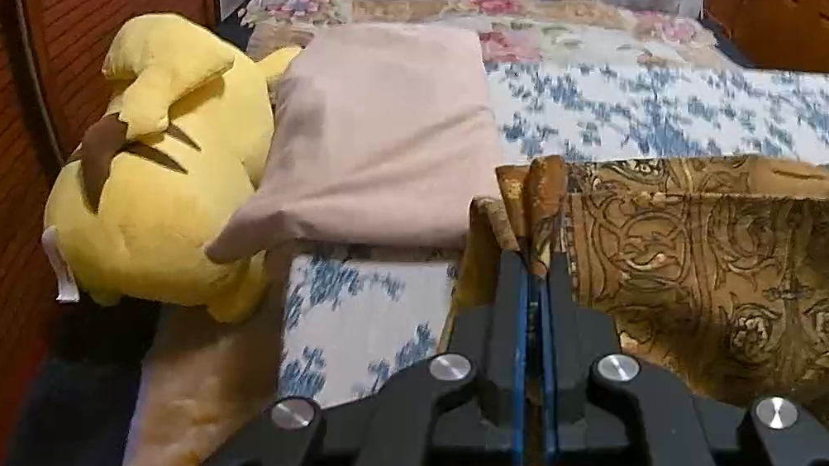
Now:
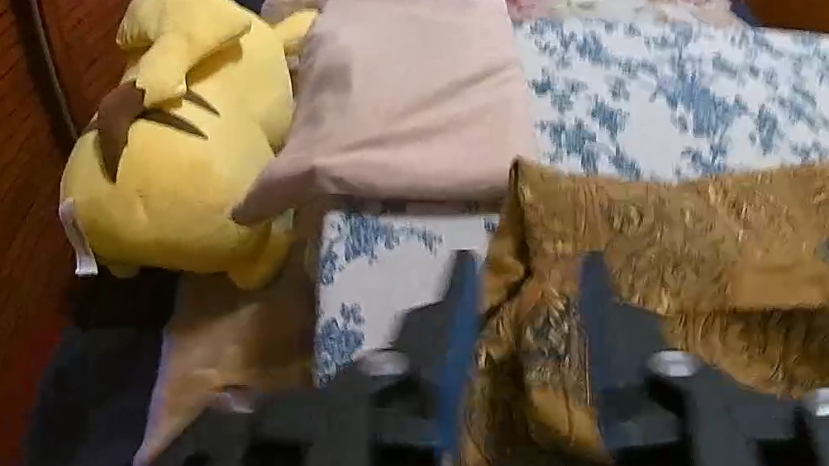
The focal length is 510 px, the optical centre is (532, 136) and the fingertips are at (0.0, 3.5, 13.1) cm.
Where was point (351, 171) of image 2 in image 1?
[319, 217]
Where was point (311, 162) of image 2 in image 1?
[280, 207]
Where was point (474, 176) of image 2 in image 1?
[438, 223]
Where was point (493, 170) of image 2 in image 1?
[456, 218]
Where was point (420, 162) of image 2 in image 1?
[385, 209]
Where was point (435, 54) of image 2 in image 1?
[407, 99]
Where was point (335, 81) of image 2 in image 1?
[307, 125]
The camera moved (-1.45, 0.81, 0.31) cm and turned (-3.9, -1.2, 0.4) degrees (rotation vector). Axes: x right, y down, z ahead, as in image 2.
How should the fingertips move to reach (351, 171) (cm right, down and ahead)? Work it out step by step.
In image 1: (319, 217)
Lens distortion: too large to triangulate
Depth by eye: about 25.9 cm
Right of the camera: about -9.6 cm
Down from the camera: about 1.8 cm
Offset = (right, down, depth) - fingertips = (-9.6, 1.8, 25.9) - (0.0, 3.5, 13.1) = (-9.6, -1.7, 12.8) cm
Between the fingers? no
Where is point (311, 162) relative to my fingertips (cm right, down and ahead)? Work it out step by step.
In image 1: (280, 207)
Lens distortion: too large to triangulate
Depth by eye: about 26.0 cm
Right of the camera: about -12.1 cm
Down from the camera: about 1.4 cm
Offset = (right, down, depth) - fingertips = (-12.1, 1.4, 26.0) - (0.0, 3.5, 13.1) = (-12.1, -2.1, 12.9) cm
Between the fingers? no
